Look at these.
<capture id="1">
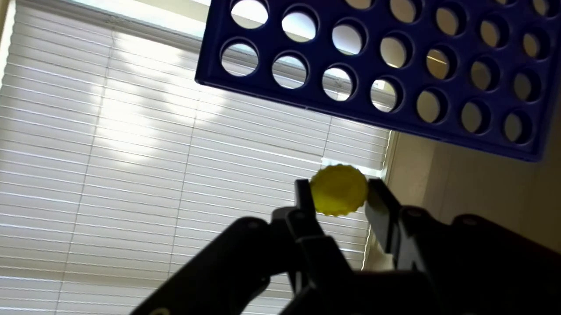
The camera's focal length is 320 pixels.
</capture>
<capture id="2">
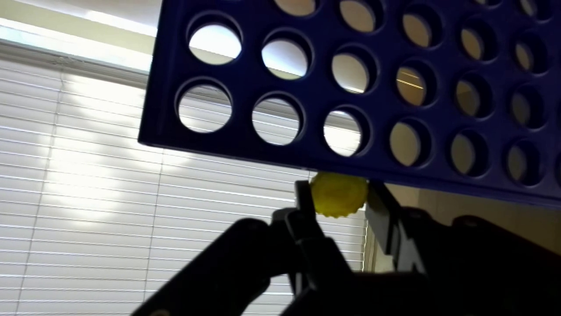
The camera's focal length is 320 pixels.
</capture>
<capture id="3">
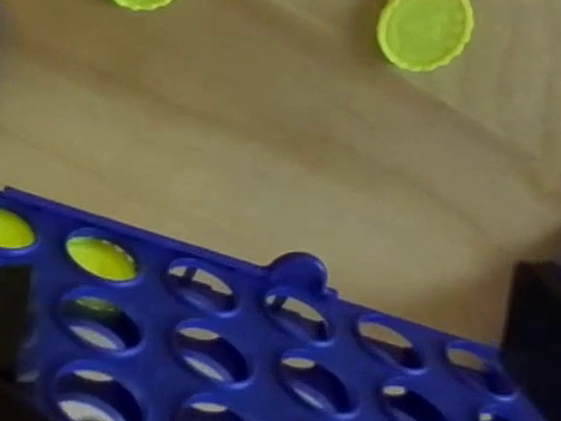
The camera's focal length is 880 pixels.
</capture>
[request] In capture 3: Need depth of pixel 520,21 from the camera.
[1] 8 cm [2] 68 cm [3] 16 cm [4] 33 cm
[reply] [4] 33 cm
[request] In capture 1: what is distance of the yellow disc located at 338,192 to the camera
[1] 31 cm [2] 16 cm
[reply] [2] 16 cm
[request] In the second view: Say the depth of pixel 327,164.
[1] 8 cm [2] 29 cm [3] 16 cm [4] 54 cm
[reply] [3] 16 cm
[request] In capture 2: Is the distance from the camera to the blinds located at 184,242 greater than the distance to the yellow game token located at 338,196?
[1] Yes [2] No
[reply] [1] Yes
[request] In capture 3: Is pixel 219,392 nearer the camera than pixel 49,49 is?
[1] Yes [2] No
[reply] [1] Yes
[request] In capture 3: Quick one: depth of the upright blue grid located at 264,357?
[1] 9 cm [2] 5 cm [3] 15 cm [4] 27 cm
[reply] [4] 27 cm
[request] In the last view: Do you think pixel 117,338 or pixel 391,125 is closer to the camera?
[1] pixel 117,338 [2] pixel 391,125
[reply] [1] pixel 117,338
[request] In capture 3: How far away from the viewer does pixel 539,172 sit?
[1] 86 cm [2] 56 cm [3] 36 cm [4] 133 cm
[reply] [3] 36 cm
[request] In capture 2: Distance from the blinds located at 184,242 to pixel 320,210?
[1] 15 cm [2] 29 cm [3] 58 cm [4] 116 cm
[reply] [3] 58 cm
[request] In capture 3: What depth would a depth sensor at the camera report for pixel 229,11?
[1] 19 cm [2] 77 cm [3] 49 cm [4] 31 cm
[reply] [4] 31 cm
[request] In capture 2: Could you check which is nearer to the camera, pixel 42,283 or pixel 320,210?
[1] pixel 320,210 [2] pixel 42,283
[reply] [1] pixel 320,210
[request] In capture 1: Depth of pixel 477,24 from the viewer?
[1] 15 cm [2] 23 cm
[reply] [2] 23 cm
